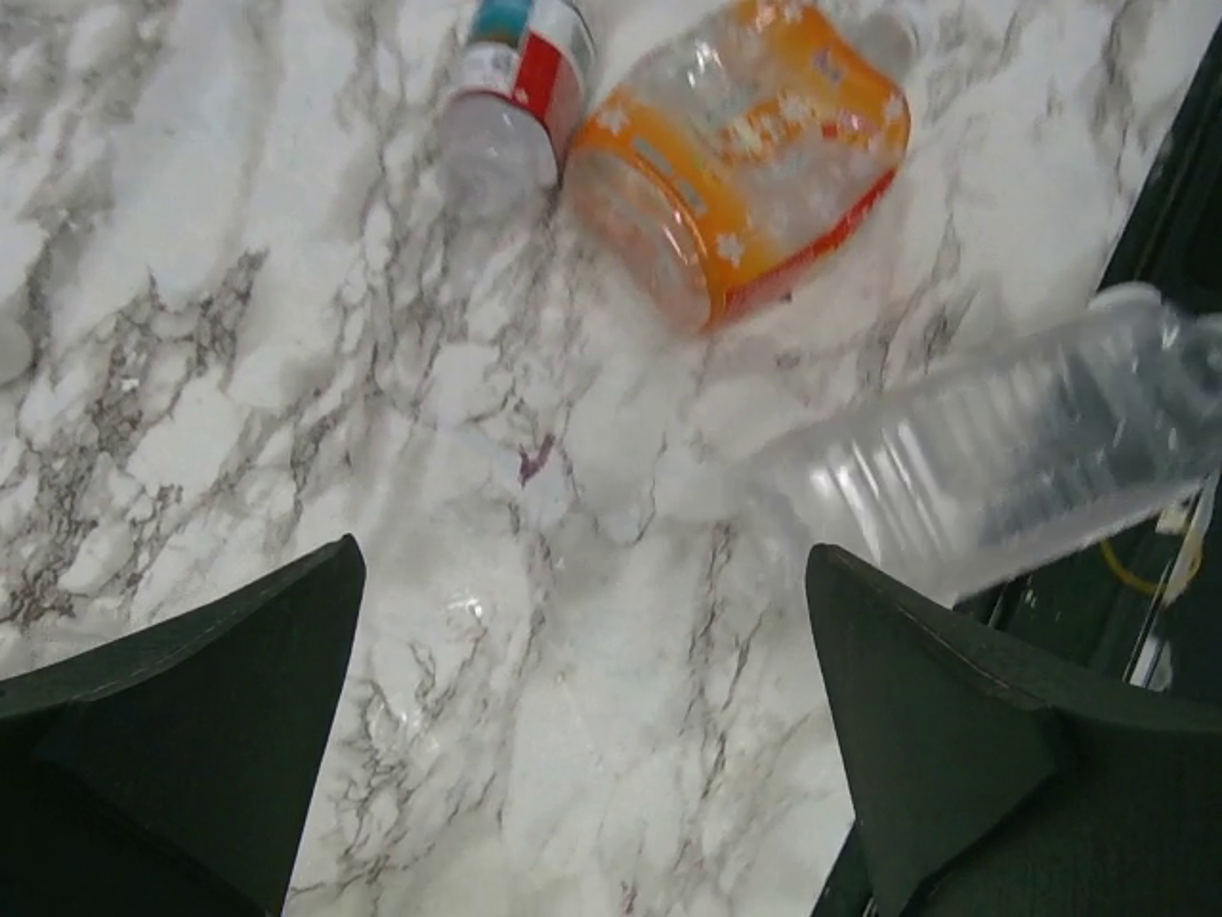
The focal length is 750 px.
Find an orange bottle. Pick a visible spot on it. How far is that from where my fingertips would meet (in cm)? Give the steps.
Where the fingertips would meet: pixel (583, 562), depth ≈ 14.9 cm
Orange bottle: pixel (749, 142), depth ≈ 33.6 cm
Ahead = object depth - fingertip depth = 33.6 - 14.9 = 18.7 cm
Right of the fingertips ≈ 6.6 cm
Down from the fingertips ≈ -16.5 cm
Total distance = √(ahead² + right² + down²) = √(18.7² + 6.6² + (-16.5)²) = 25.8 cm
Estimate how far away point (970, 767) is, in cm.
8.3
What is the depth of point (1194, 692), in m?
0.346
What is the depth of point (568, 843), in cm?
33.6
